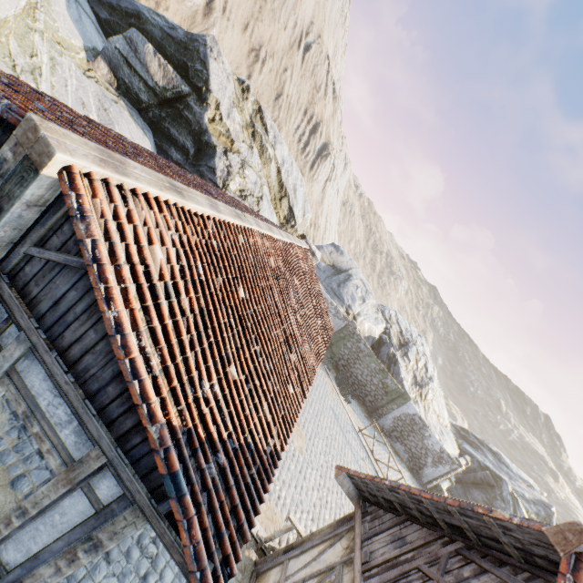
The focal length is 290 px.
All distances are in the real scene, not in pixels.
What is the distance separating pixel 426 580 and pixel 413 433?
1975 centimetres

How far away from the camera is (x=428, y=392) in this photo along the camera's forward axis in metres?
28.7

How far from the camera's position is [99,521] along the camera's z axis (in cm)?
294

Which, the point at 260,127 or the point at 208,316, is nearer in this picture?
the point at 208,316

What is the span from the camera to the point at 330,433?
14.2m

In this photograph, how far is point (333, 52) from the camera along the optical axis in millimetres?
57438

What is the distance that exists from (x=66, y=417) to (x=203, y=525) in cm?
175

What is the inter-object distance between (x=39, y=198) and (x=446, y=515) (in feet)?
19.7

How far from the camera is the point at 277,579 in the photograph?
19.3 ft

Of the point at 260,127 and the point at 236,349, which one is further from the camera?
the point at 260,127

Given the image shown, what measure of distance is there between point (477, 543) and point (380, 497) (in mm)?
1794

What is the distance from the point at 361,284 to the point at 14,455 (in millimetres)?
24768

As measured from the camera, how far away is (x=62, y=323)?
2812mm

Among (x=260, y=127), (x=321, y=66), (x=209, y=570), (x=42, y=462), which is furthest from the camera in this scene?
(x=321, y=66)

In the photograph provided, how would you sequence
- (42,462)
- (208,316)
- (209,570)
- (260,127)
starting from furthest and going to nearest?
1. (260,127)
2. (42,462)
3. (208,316)
4. (209,570)

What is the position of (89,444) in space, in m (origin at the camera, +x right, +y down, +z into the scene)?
(-2.03, 1.54, 2.93)

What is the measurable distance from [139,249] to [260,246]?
4.00m

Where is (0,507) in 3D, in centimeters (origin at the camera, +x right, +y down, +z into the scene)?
(-410, 304, 410)

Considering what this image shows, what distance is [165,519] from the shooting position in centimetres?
269

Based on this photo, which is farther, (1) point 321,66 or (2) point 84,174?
(1) point 321,66

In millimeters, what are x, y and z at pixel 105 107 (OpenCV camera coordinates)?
(-7025, -6922, 10992)

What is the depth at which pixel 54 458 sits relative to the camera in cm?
302

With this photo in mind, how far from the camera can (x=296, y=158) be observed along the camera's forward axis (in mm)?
40531
